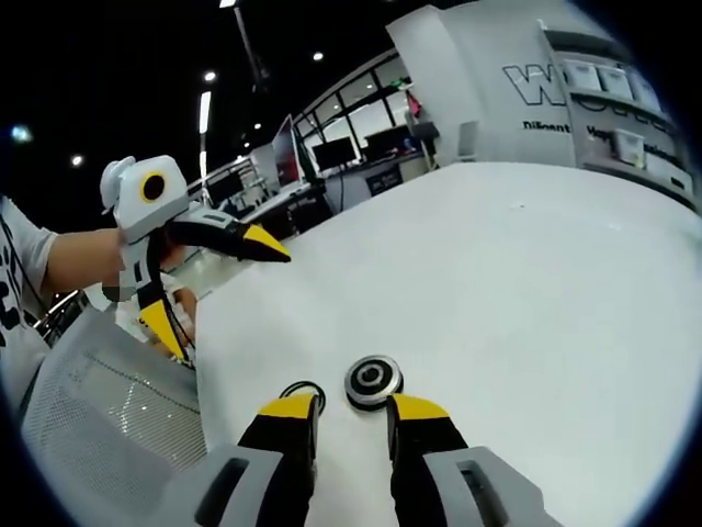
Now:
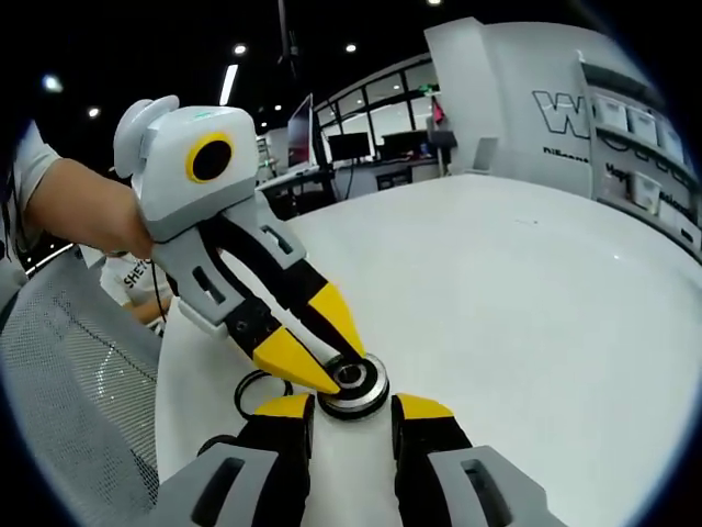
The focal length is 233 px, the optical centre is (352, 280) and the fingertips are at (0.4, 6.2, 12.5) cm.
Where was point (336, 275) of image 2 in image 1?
[342, 286]
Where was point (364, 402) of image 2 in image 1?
[383, 395]
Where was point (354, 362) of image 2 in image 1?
[372, 364]
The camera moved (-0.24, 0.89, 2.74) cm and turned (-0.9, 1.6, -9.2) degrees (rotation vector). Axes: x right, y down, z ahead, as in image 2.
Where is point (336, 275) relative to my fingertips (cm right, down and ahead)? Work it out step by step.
Match in image 1: (342, 286)
Lens distortion: small
Without the rotation = (342, 286) rotated by (0.9, -1.6, 9.2) degrees = (335, 280)
Shift in y = 280 - 275 = 5 px, too small to triangulate
Depth by eye ≈ 27.1 cm
Right of the camera = (x - centre x) * depth / focal length = (336 - 352) * 27.1 / 233 = -1.9 cm
Down from the camera = (y - centre y) * depth / focal length = (275 - 280) * 27.1 / 233 = -0.6 cm
From the fingertips = (right, down, depth) - fingertips = (-1.9, -0.6, 27.1) - (0.4, 6.2, 12.5) = (-2.3, -6.8, 14.6) cm
Between the fingers? no
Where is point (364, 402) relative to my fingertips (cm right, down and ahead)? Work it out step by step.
Match in image 1: (383, 395)
Lens distortion: too large to triangulate
Depth by eye ≈ 11.0 cm
Right of the camera ≈ 0.6 cm
Down from the camera ≈ 6.4 cm
From the fingertips = (right, down, depth) - fingertips = (0.6, 6.4, 11.0) - (0.4, 6.2, 12.5) = (0.2, 0.2, -1.5) cm
Between the fingers? yes
